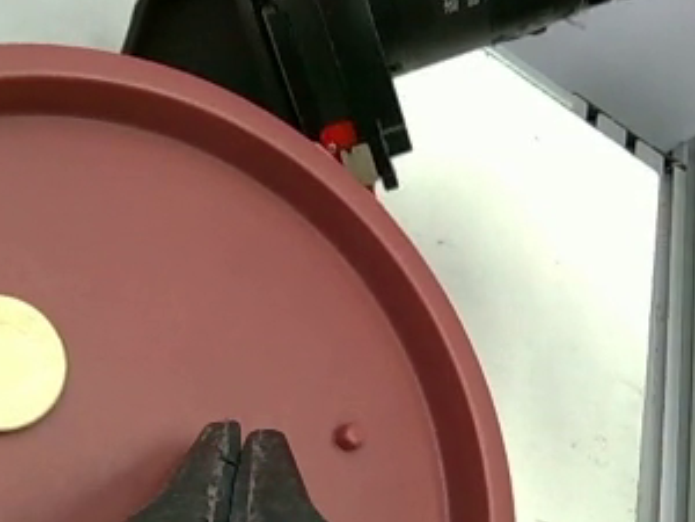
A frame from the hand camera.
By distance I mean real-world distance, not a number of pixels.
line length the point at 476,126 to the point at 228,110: 27.0 cm
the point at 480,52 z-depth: 45.7 cm
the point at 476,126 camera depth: 43.2 cm
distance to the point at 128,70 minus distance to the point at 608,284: -26.9 cm
